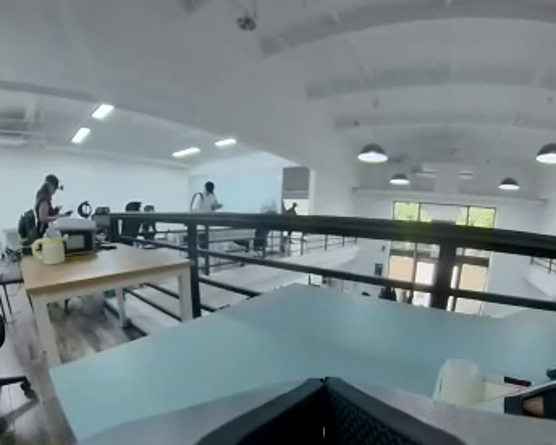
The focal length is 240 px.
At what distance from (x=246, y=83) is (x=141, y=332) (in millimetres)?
3329

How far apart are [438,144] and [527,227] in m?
2.816

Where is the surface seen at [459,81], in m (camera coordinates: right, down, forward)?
(2.568, -2.210, 2.812)

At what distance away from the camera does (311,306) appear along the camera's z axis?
26.76 inches

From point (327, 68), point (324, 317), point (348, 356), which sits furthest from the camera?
point (327, 68)

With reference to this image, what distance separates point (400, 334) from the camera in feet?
1.586

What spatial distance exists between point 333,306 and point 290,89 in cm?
418.6

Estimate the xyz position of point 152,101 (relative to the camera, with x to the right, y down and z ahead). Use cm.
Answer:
(-138.6, -133.3, 251.6)

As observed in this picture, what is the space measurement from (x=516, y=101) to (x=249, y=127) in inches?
165.63

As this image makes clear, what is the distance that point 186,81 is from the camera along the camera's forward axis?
9.008 feet

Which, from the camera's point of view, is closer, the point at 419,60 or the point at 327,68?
the point at 419,60

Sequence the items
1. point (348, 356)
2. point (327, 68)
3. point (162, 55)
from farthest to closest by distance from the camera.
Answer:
point (327, 68) → point (162, 55) → point (348, 356)

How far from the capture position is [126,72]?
2.223 m

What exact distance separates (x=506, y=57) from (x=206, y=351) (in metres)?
4.256

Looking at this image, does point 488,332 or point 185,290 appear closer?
point 488,332

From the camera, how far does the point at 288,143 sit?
428.0 cm

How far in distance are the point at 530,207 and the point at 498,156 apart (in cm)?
145.6

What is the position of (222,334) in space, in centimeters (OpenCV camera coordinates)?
(-13.1, 24.5, 51.2)

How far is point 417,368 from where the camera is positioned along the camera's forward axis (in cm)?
34.8

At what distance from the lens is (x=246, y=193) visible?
5.218m

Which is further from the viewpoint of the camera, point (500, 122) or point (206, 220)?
point (500, 122)

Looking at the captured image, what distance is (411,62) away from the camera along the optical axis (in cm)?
293.1

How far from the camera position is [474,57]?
2363 mm
